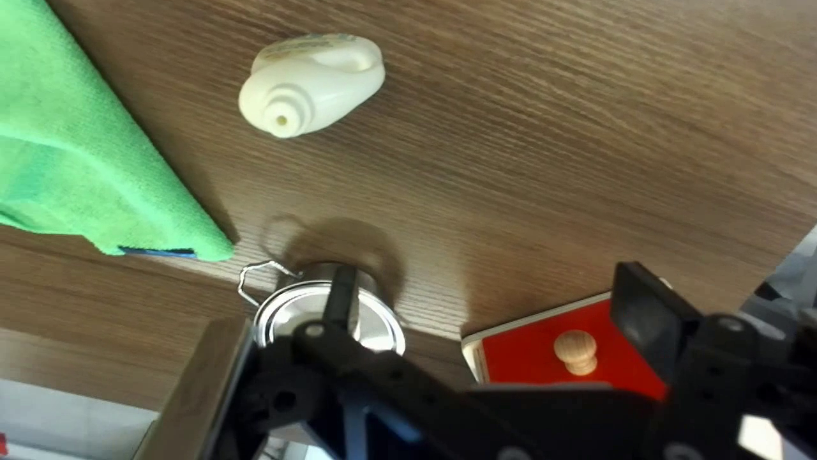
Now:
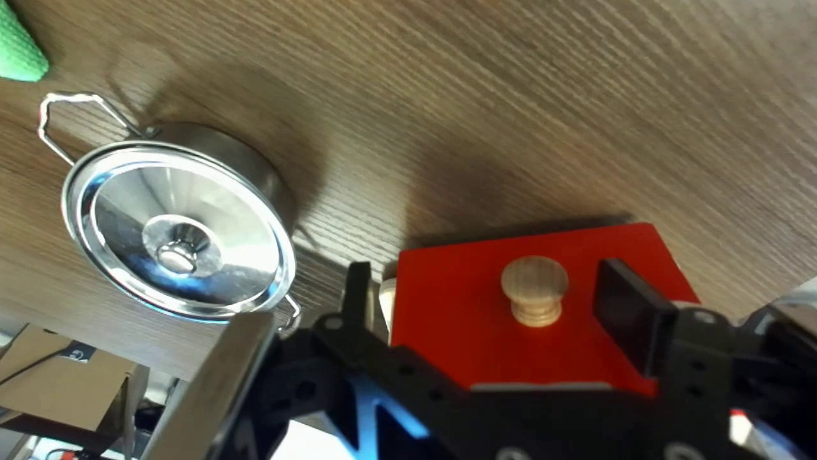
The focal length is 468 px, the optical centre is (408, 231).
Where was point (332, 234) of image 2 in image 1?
[420, 313]
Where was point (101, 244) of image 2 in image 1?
hidden
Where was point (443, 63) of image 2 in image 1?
[471, 194]
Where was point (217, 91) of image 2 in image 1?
[334, 240]
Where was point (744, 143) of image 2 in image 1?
[679, 197]
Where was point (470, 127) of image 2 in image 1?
[496, 226]
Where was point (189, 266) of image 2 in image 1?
hidden
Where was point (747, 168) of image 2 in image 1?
[689, 211]
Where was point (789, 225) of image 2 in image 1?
[735, 240]
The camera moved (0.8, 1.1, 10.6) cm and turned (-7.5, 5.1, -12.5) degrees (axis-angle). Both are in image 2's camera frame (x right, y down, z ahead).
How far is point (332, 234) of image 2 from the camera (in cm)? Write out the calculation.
In image 1: (420, 313)
Lens distortion: small
Without the rotation = (420, 313) rotated by (7.5, -5.1, 12.5) degrees = (367, 248)
Shift in x = 367 - 332 = 35 px
Pixels from centre = 367 - 408 = -41 px
Depth = (focal length × move right - pixels from centre × move ahead) / shift = (468 × 0.8 - (-41) × 10.6) / 35 = (374.4 - (-434.6)) / 35 = 809 / 35 = 23.1 cm
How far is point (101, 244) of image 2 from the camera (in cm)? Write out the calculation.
In image 1: hidden, so can't triangulate
Estimated depth ≈ 21.1 cm
